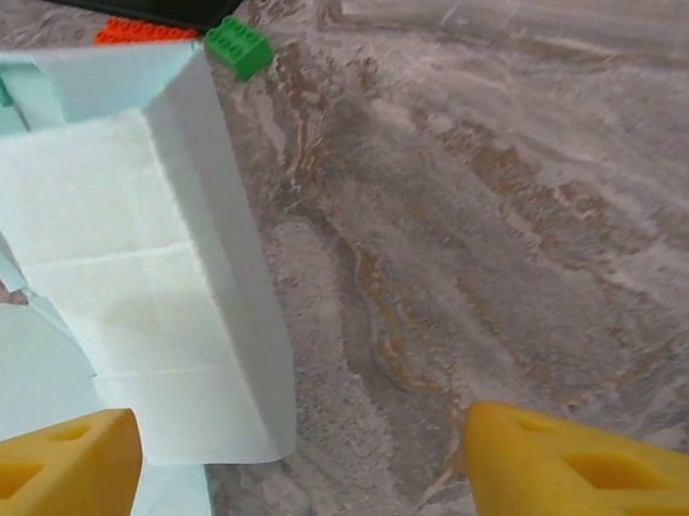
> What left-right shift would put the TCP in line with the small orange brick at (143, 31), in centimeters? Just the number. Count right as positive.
-12.8
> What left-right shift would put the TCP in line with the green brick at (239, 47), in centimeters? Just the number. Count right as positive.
-4.2
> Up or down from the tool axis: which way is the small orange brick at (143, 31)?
up
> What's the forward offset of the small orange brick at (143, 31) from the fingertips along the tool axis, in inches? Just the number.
14.7
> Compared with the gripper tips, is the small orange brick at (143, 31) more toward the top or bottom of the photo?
top
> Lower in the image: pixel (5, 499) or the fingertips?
pixel (5, 499)
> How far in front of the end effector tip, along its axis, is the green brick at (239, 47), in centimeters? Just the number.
31.4
